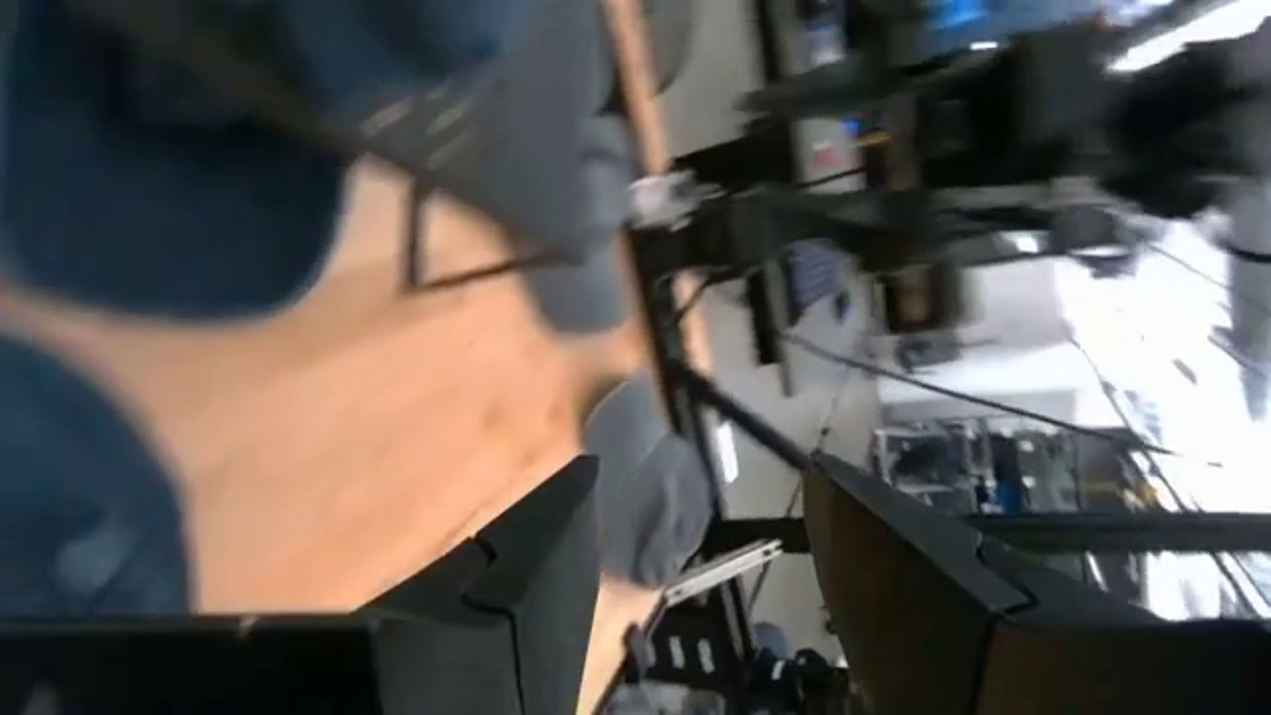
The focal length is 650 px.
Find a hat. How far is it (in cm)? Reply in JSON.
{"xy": [656, 479], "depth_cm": 62.0}
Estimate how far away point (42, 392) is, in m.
0.234
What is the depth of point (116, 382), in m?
0.273
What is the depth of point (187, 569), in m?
0.261
